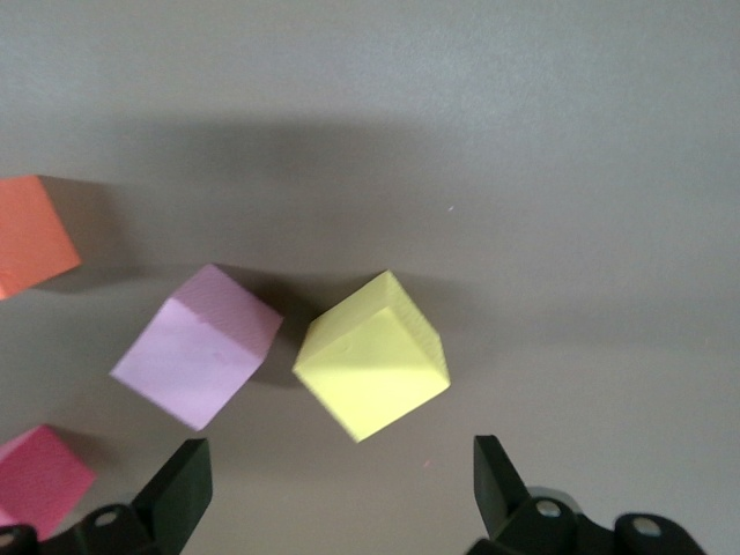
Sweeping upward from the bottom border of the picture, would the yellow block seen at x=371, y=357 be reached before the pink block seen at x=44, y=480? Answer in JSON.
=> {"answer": "no"}
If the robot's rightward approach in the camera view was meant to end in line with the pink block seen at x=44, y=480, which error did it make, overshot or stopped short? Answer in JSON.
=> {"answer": "overshot"}
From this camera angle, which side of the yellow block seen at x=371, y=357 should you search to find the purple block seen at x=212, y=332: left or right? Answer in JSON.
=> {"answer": "left"}
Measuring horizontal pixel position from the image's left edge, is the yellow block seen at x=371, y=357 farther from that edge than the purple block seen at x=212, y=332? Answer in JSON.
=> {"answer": "yes"}
